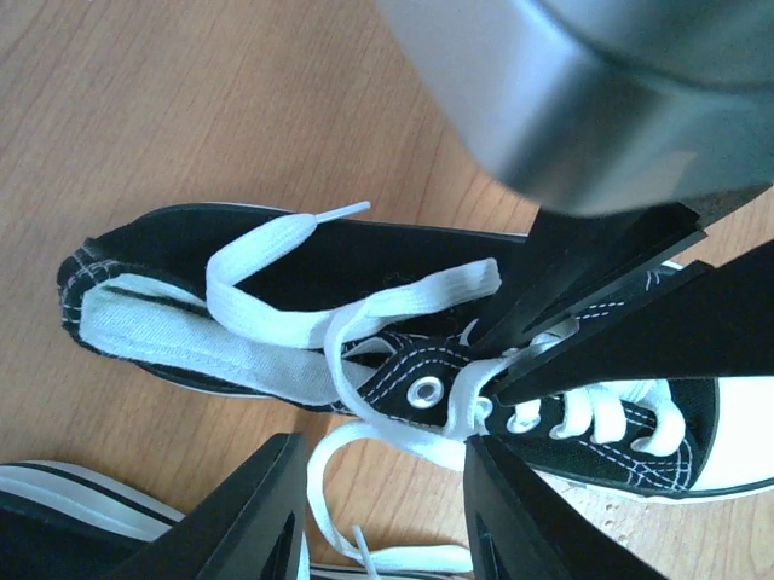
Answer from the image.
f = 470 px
<question>What is the 3D position of the metal eyelet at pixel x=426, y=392 relative to the camera, given as x, y, z in cm with axes x right, y down, z forward?</question>
<answer>(1.2, 2.6, 12.5)</answer>
<question>With the camera at the origin and axes x right, y down, z forward, what are the coordinates of the shoe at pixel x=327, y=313 in cm?</question>
<answer>(-1.4, 0.5, 11.6)</answer>
